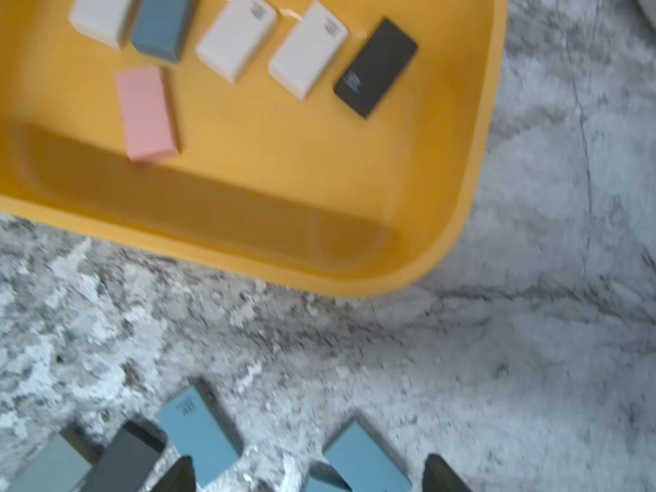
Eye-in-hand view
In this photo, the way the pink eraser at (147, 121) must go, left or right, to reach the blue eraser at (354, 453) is right.
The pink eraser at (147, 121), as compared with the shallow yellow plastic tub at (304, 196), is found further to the left in the image.
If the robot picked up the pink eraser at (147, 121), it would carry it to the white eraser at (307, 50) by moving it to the right in the frame.
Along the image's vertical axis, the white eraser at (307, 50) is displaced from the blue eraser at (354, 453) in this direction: up.
